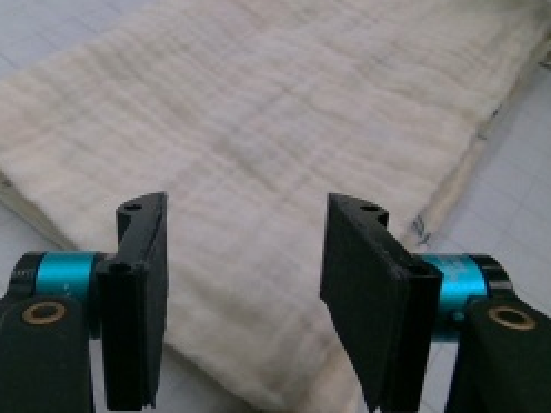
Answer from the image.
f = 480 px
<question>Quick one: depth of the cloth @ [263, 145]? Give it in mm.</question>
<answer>184 mm</answer>
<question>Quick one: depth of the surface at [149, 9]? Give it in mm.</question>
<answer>201 mm</answer>
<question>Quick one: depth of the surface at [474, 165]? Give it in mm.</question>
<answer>212 mm</answer>
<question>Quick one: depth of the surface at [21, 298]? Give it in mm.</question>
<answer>71 mm</answer>
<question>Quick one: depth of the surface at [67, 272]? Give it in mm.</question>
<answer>74 mm</answer>
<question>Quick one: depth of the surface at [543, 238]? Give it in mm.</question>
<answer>195 mm</answer>
